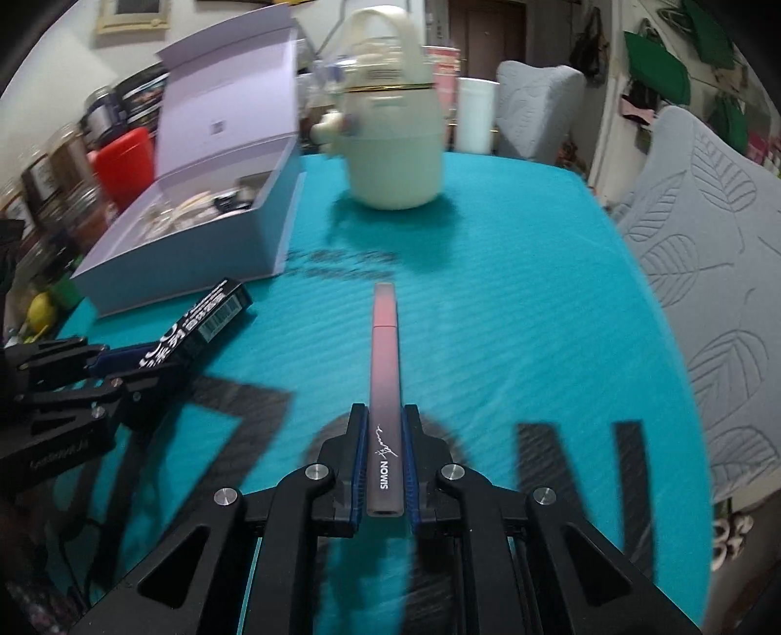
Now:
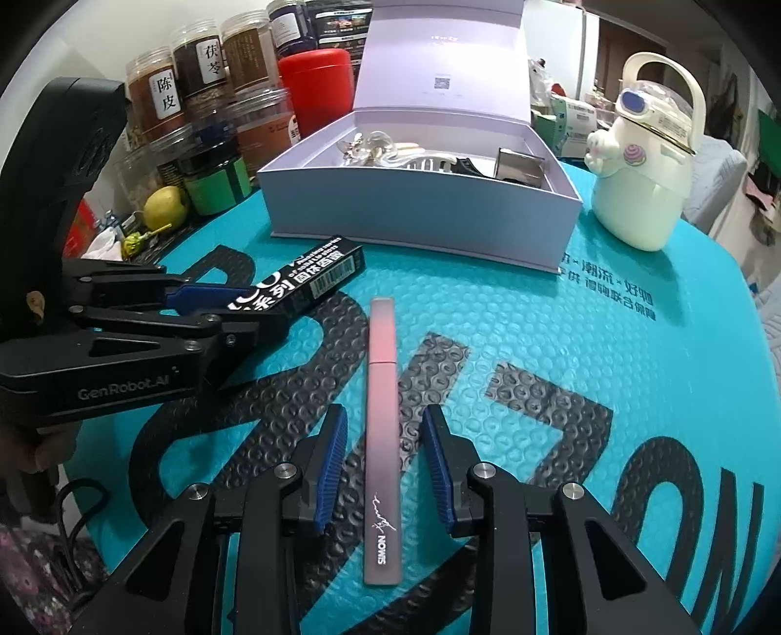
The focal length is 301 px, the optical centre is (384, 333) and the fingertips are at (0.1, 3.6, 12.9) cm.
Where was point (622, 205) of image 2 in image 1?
[361, 177]
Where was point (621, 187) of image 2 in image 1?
[355, 160]
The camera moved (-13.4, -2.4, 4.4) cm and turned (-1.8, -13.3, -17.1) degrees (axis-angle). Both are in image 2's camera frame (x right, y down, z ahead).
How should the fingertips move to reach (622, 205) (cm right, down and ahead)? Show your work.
Same point in image 1: (361, 177)
Lens distortion: too large to triangulate
Depth by eye ≈ 18.4 cm
Right of the camera ≈ 20.9 cm
Down from the camera ≈ -11.2 cm
From the fingertips = (right, down, depth) − fingertips = (20.9, -11.2, 18.4) − (0.1, 3.6, 12.9) = (20.8, -14.8, 5.5) cm
Between the fingers? no
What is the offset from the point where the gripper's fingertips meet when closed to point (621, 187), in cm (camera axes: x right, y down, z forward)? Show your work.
Same point in image 1: (355, 160)
Lens distortion: too large to triangulate
Depth by eye ≈ 17.6 cm
Right of the camera ≈ 20.5 cm
Down from the camera ≈ -12.6 cm
From the fingertips = (right, down, depth) − fingertips = (20.5, -12.6, 17.6) − (0.1, 3.6, 12.9) = (20.4, -16.2, 4.7) cm
Between the fingers? no
